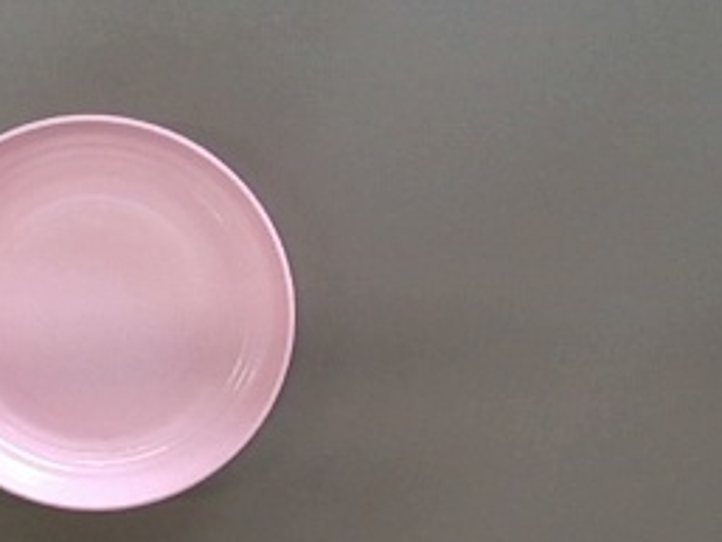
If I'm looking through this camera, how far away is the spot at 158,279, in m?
0.540 m.
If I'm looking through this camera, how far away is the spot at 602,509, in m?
0.603 m.
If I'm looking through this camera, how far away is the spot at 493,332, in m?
0.578 m.
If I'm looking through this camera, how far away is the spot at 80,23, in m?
0.519 m.
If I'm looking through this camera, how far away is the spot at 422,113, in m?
0.555 m.
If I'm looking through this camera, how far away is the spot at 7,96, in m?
0.518 m.
